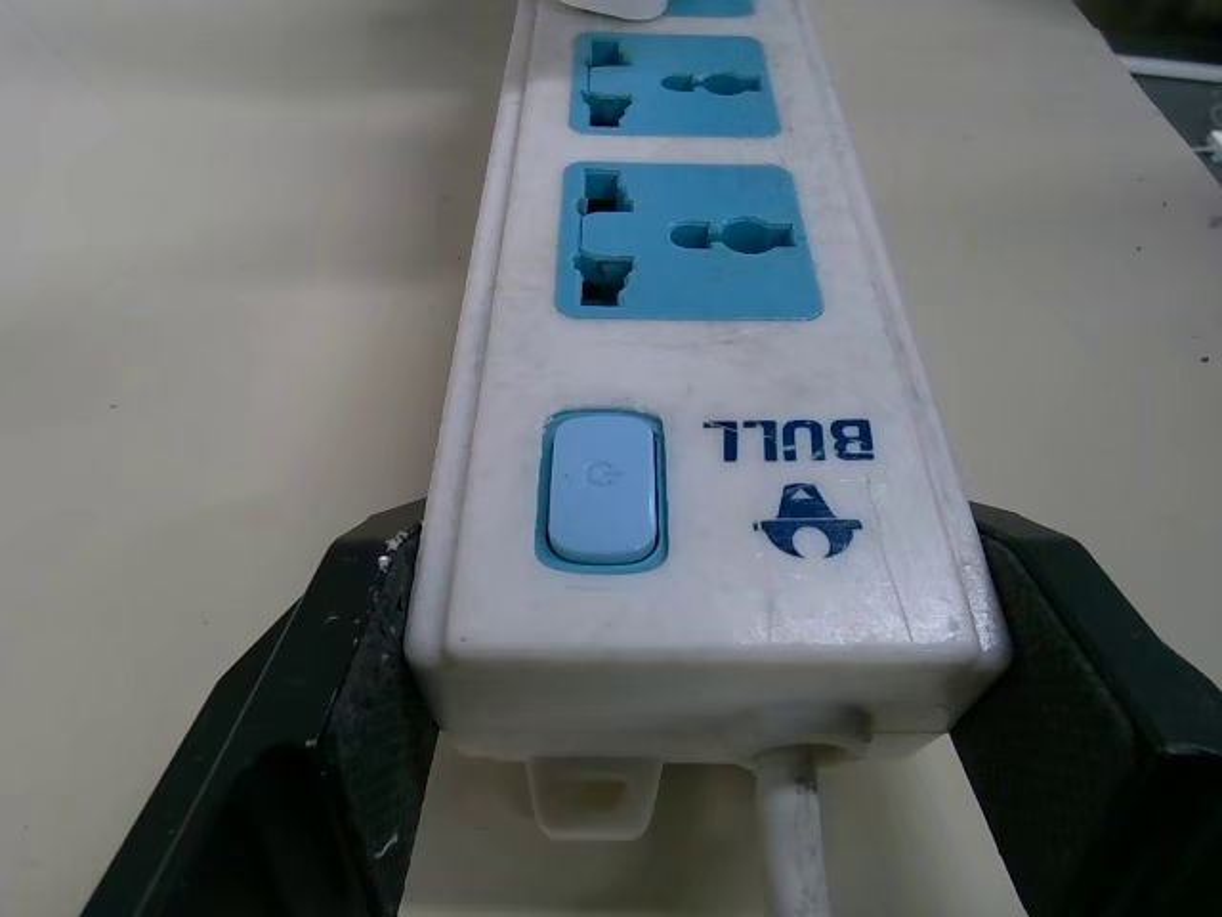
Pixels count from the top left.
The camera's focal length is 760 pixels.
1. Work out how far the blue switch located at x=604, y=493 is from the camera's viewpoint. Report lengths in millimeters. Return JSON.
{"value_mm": 76}
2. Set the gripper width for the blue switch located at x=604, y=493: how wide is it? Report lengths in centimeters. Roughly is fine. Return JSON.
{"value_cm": 1}
